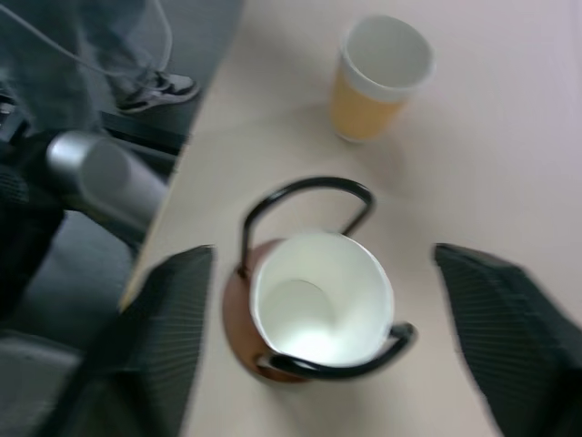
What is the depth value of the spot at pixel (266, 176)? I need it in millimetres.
Roughly 308 mm
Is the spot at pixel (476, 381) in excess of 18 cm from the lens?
No
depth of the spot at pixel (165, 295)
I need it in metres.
Roughly 0.070 m
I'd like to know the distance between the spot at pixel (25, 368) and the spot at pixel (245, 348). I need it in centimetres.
Roughly 25.2 cm
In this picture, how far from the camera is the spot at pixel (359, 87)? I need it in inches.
Roughly 10.6 in
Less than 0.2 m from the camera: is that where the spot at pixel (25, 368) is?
No
